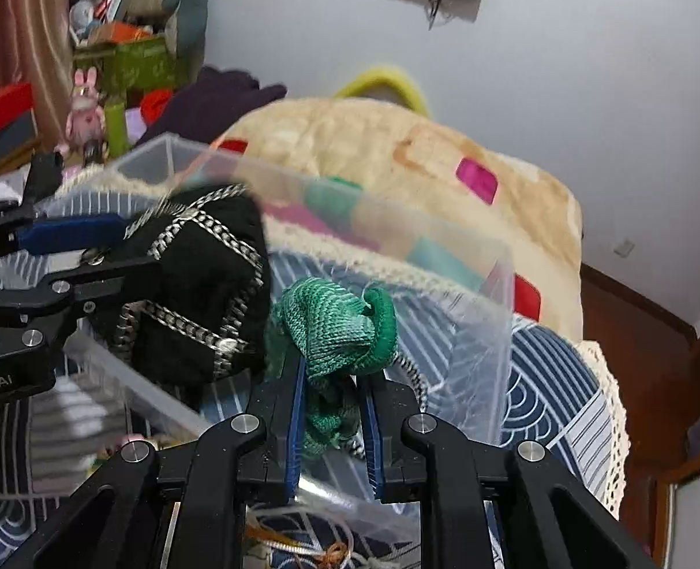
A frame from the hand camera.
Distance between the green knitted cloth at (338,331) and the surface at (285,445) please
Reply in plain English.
About 0.037 m apart.
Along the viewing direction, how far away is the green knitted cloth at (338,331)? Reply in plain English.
Roughly 0.101 m from the viewpoint.
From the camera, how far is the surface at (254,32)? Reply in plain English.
Roughly 1.230 m from the viewpoint.
